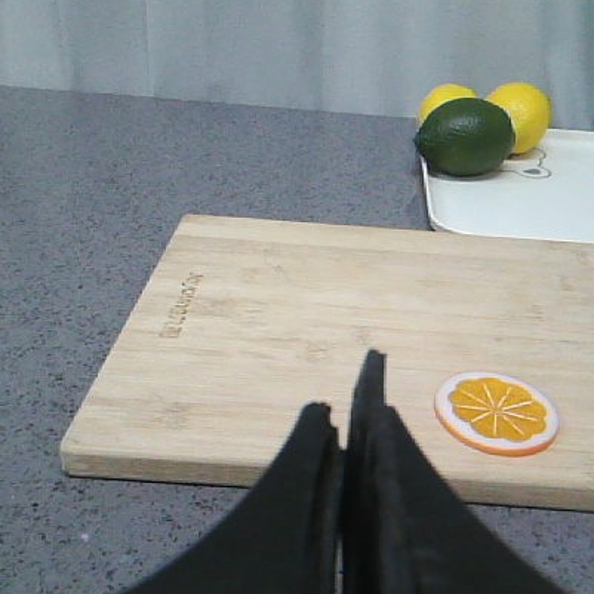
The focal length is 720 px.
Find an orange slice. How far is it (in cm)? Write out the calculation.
Position in the image: (498, 414)
Opposite edges: (437, 394), (555, 433)
Size in pixels = √((555 − 437)² + (433 − 394)²) = 124 px
Actual size ≈ 5.7 cm
Distance from the camera = focal length × actual size / size in pixels = 720 × 5.7 / 124 = 33.1 cm
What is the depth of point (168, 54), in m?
0.766
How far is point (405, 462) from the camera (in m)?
0.099
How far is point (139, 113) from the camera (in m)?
0.746
